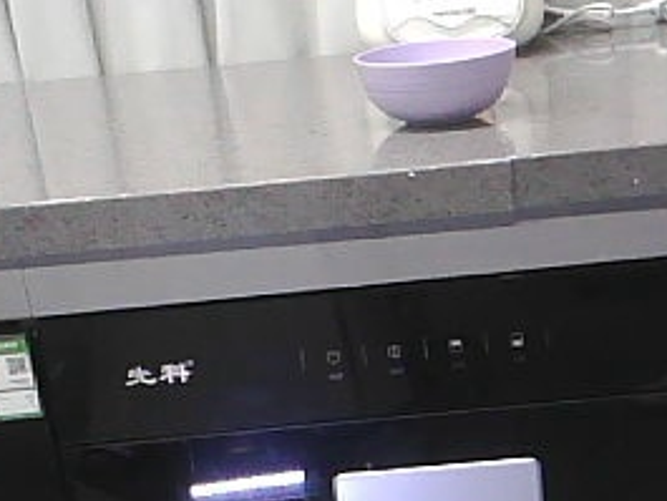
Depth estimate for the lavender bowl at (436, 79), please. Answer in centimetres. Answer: 99.1 centimetres.
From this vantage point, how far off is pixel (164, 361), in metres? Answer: 0.968 metres.
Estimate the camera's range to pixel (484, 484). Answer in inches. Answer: 39.0 inches.
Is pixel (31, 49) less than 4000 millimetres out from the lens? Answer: Yep.
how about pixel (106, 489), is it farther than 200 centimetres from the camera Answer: Nope.
